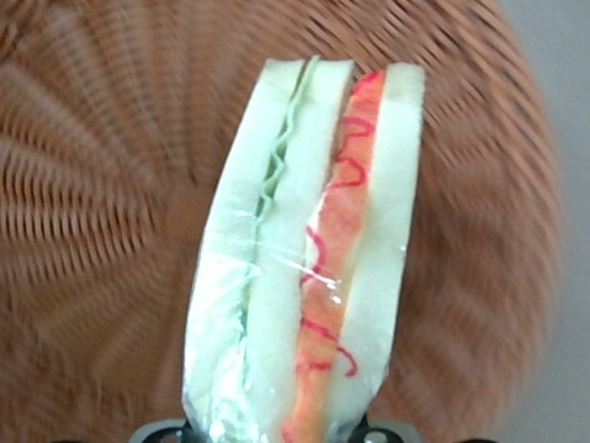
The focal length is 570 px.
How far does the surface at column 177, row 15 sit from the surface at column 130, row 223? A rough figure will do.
About 4 inches
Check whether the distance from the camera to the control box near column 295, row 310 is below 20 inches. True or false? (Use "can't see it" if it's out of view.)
can't see it
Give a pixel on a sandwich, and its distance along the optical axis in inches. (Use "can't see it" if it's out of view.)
column 311, row 295, 5 inches
